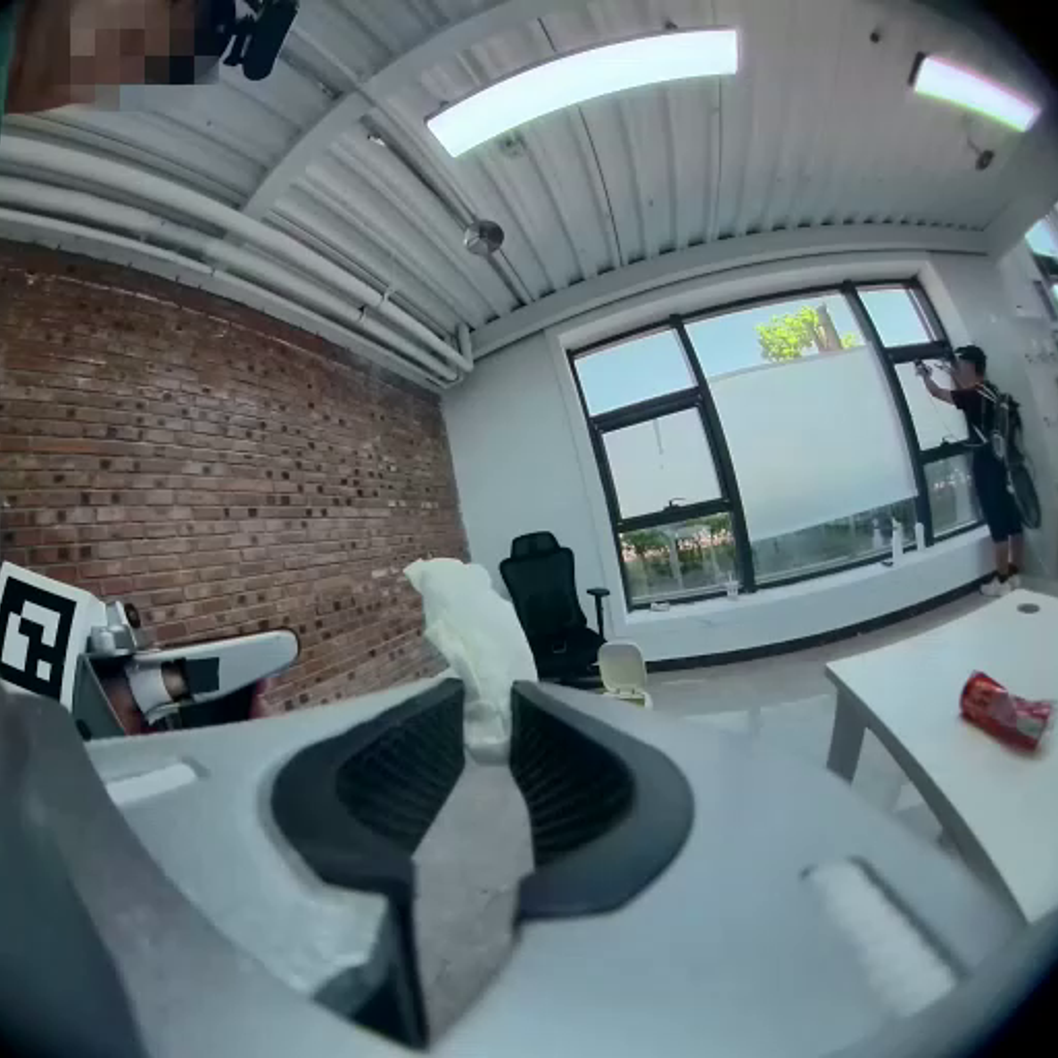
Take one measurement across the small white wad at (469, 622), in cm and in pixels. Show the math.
Physical size ≈ 6.9 cm
Edge pixels: (446, 558), (509, 729)
Size in pixels = √((509 - 446)² + (729 - 558)²) = 182 px
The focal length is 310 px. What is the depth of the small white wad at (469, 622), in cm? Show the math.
Depth = focal length · physical size / size in pixels = 310 · 6.9 / 182 = 11.8 cm
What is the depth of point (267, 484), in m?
1.218
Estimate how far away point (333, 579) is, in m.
1.441
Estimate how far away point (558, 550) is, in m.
2.139
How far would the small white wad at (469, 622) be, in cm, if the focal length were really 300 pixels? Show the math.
Depth = focal length · physical size / size in pixels = 300 · 6.9 / 182 = 11.4 cm
